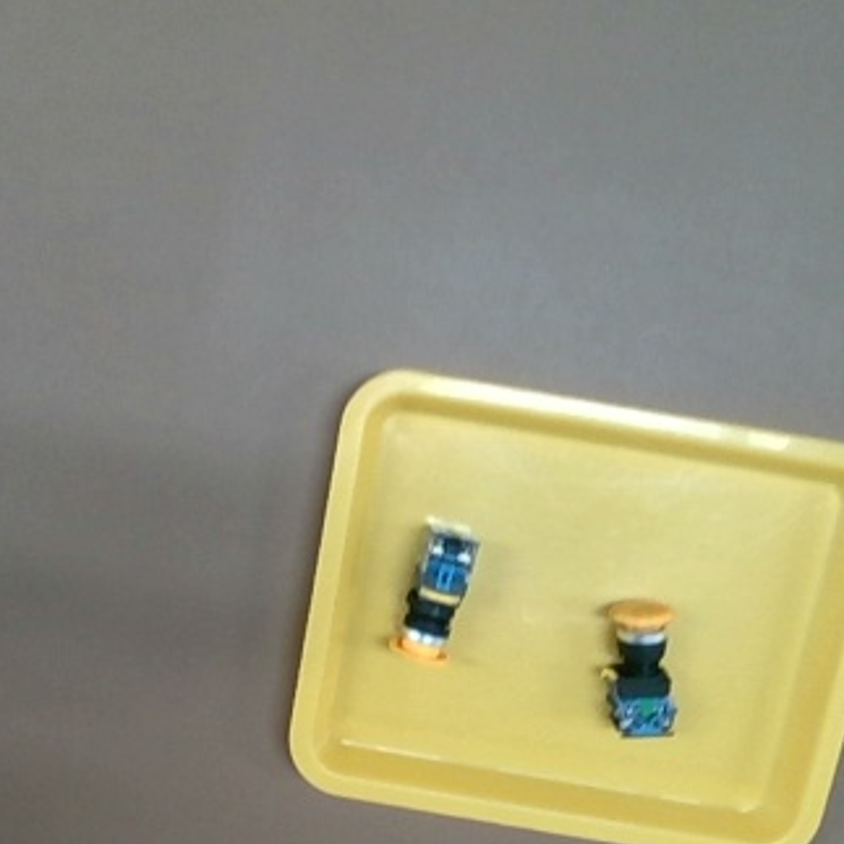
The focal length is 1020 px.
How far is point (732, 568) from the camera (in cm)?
62.1
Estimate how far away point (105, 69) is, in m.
0.586
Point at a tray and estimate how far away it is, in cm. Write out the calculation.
Pixel: (764, 534)
Edges: (562, 831), (632, 411)
Apparent size = √((632 - 562)² + (831 - 411)²) = 426 px
Real size ≈ 26.0 cm
Distance = focal length · real size / apparent size = 1020 · 26.0 / 426 = 62.3 cm
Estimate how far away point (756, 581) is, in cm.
62.1
